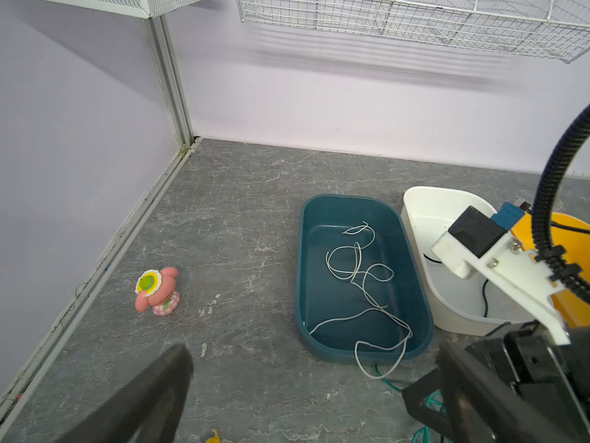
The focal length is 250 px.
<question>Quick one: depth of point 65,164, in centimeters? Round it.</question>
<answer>37 cm.</answer>
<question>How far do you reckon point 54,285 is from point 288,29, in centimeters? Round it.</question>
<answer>58 cm.</answer>
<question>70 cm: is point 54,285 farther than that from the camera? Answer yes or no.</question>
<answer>No.</answer>
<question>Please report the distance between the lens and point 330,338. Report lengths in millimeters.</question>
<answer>330 mm.</answer>
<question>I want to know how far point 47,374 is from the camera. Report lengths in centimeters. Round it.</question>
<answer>30 cm.</answer>
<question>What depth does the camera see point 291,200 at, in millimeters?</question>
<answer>513 mm.</answer>
